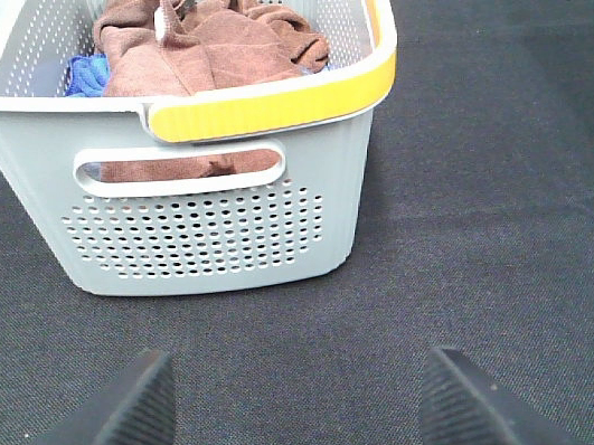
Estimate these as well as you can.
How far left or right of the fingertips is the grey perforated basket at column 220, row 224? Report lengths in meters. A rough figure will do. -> 0.05 left
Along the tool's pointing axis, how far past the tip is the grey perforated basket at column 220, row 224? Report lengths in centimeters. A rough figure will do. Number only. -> 25
